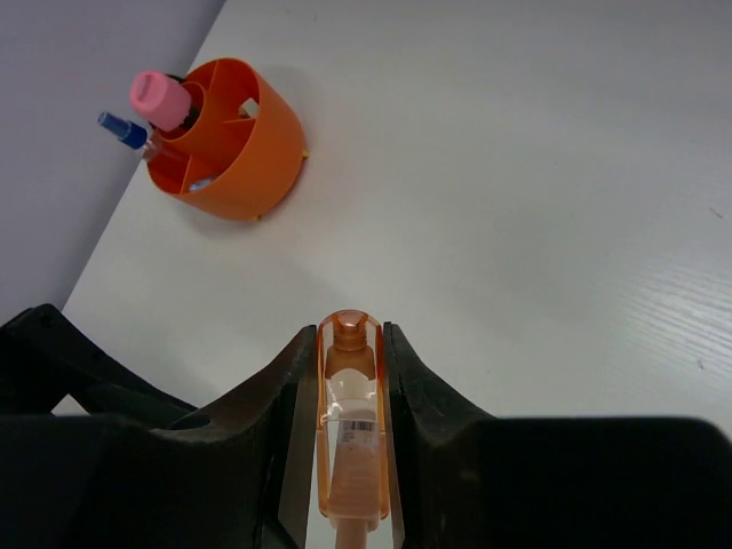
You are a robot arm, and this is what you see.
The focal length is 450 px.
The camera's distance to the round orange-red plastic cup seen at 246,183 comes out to 42 centimetres.
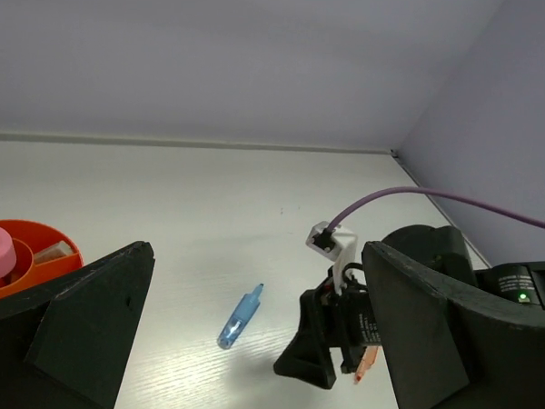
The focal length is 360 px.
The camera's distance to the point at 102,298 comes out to 11 centimetres.
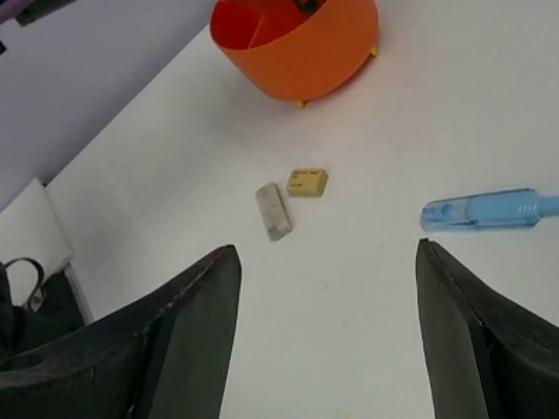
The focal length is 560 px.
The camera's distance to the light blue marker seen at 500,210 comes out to 37 centimetres.
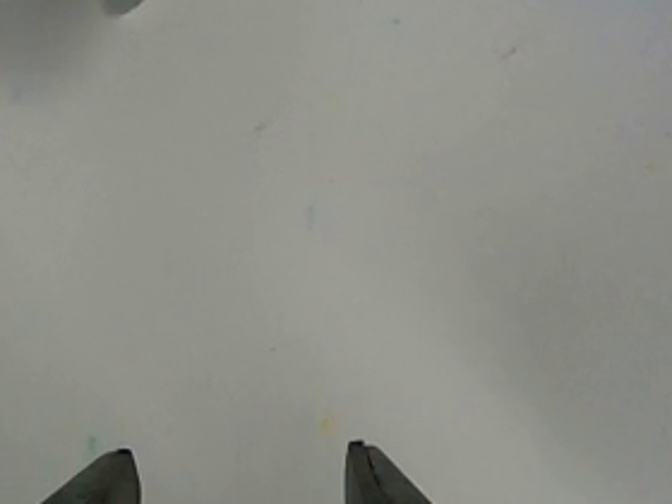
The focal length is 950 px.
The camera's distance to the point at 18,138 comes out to 35 centimetres.
